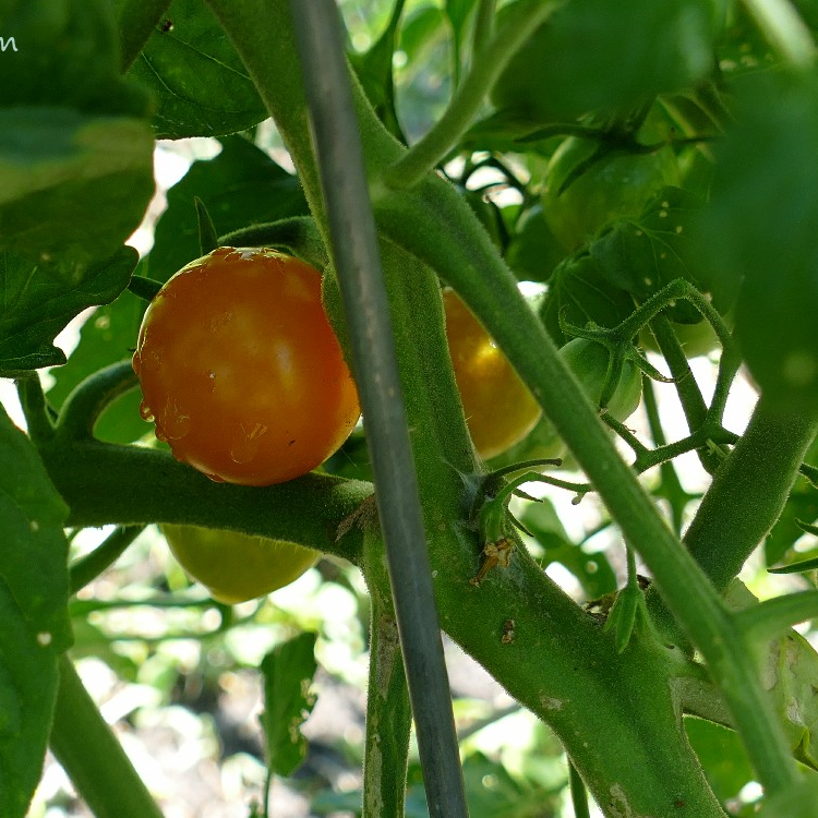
**How wide is the ripening orange tomato seen at 245,368, so I know how far to open the claw?
A) 5.0 centimeters B) 2.8 centimeters C) 9.0 centimeters D) 1.5 centimeters**
B

**Could you tell me how far apart the ripening orange tomato seen at 245,368 and the green unripe tomato seen at 238,561 really are?
A) 5.8 centimeters B) 3.2 centimeters**
A

**Pick the farther one: the green unripe tomato seen at 238,561 or the ripening orange tomato seen at 245,368.
A) the green unripe tomato B) the ripening orange tomato**
A

